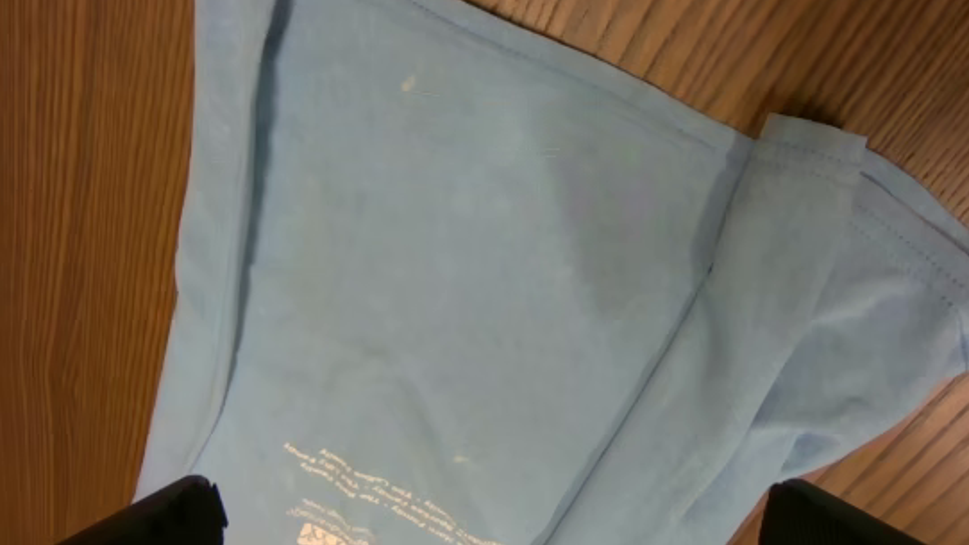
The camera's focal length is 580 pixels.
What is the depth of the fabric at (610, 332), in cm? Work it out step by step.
Actual size ≈ 35.7 cm
Edges: (177, 282), (958, 373)
Apparent size = sqrt((958 - 177)^2 + (373 - 282)^2) = 786 px
Depth = focal length * actual size / apparent size = 580 * 35.7 / 786 = 26.3 cm
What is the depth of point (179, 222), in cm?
29.5
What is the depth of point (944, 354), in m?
0.216
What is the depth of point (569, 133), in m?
0.222
